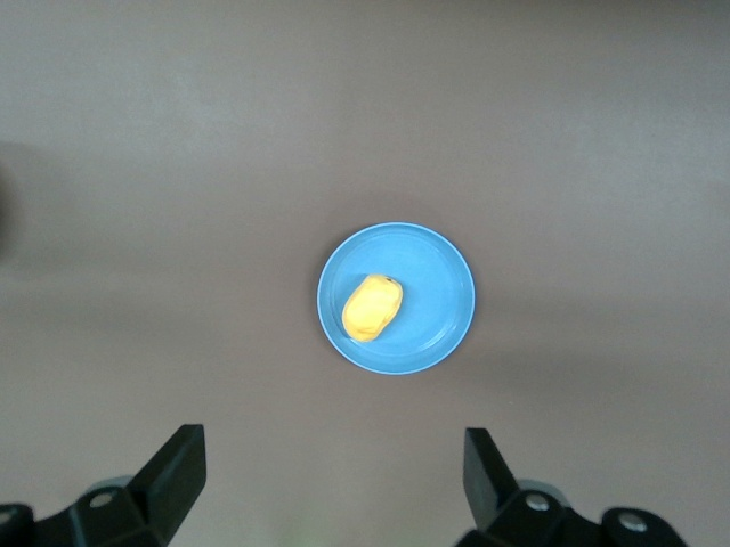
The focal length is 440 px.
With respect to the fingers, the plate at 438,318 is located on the right.
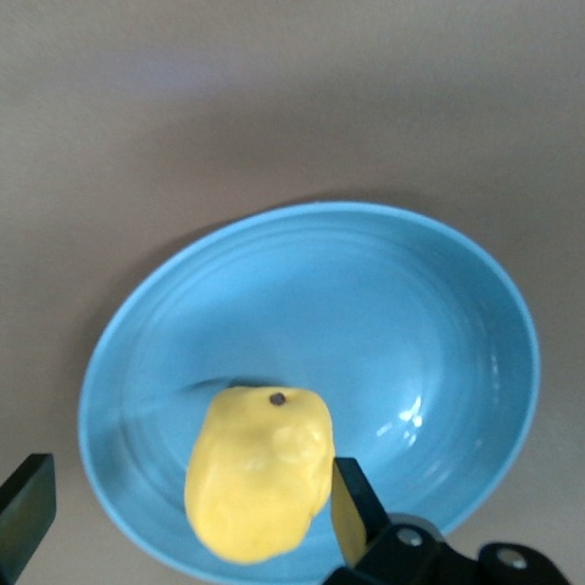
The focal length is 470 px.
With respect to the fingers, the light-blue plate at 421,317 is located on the right.
